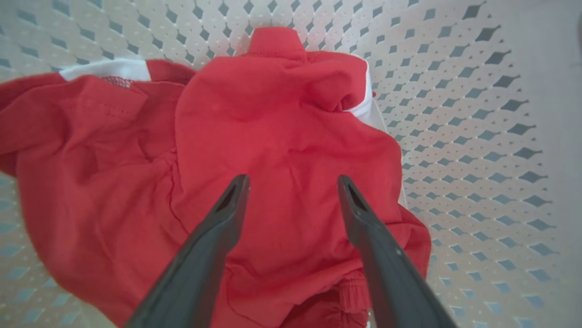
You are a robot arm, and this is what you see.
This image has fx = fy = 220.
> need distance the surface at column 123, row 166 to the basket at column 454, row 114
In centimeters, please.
19.2 cm
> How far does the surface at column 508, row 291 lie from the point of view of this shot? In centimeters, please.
10.3 cm
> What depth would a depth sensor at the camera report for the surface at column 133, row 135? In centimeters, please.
12.9 cm
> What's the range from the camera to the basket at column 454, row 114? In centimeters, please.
12.1 cm
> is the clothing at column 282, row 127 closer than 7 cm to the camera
no
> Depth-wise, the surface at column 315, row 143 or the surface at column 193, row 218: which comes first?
the surface at column 193, row 218
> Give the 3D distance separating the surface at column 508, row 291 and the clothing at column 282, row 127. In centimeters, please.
15.3 cm
